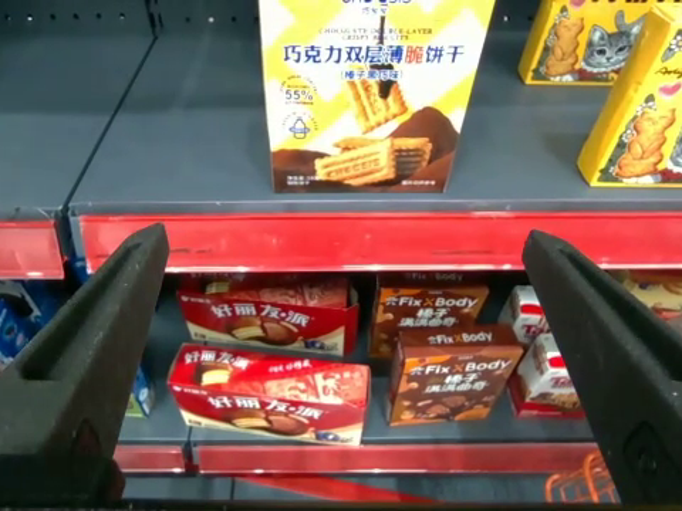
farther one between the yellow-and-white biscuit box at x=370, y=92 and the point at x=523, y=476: the point at x=523, y=476
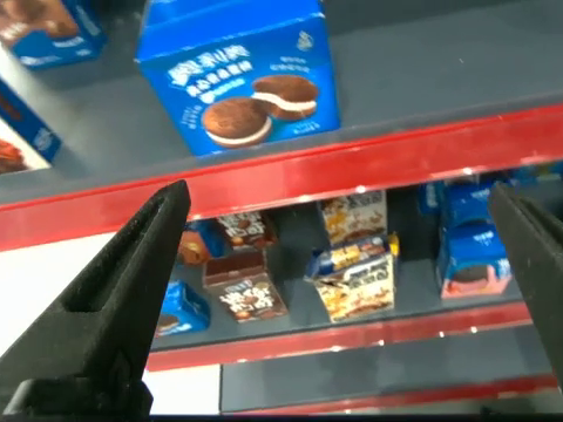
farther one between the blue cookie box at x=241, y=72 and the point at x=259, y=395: the point at x=259, y=395
